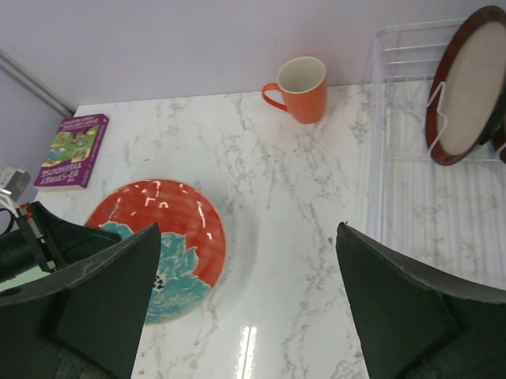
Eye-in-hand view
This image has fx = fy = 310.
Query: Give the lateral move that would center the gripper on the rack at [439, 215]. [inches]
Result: 11.3 to the right
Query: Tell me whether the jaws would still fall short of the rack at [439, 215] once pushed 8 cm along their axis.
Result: yep
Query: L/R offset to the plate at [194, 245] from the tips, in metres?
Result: 0.085 to the left
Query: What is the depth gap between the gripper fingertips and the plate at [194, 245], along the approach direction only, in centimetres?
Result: 16.4
